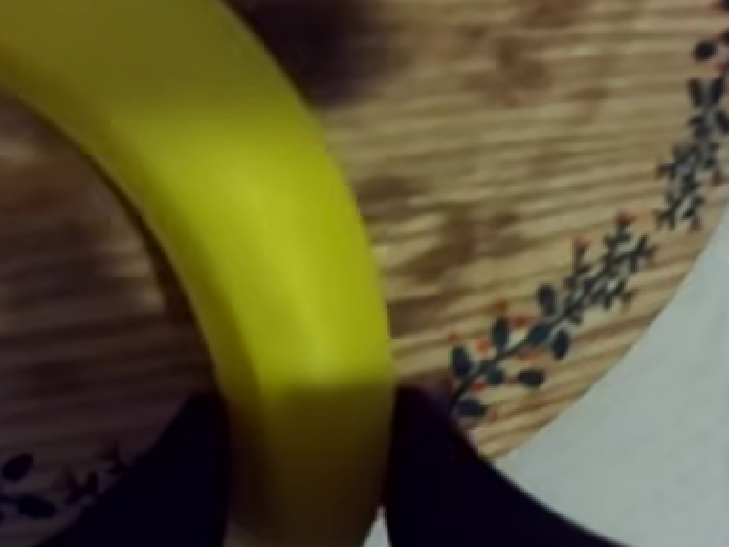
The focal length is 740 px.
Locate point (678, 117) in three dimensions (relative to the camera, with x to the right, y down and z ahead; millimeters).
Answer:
(81, -39, 175)

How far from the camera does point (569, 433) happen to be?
8.32 inches

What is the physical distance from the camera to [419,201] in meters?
0.165

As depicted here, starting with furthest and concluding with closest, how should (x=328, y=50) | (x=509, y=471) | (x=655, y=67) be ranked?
1. (x=509, y=471)
2. (x=655, y=67)
3. (x=328, y=50)

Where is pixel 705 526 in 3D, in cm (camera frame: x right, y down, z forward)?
(13.4, 9.7, 25.3)

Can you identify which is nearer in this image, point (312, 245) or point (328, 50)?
point (312, 245)

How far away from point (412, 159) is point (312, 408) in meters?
0.065

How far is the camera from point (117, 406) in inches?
6.09

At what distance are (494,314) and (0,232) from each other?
0.367 feet

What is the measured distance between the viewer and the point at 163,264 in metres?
0.148

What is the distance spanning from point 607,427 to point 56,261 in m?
0.164

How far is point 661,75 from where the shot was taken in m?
0.171

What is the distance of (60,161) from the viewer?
13.5cm

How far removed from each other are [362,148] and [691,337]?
12.9 centimetres

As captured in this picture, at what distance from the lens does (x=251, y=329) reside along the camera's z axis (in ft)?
0.386

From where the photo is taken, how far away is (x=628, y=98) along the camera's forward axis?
17.1 cm

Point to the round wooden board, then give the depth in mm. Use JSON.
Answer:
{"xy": [553, 100], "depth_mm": 167}

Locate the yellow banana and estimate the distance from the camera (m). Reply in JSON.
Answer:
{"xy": [243, 197], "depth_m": 0.112}

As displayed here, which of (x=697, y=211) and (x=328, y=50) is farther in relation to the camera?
(x=697, y=211)
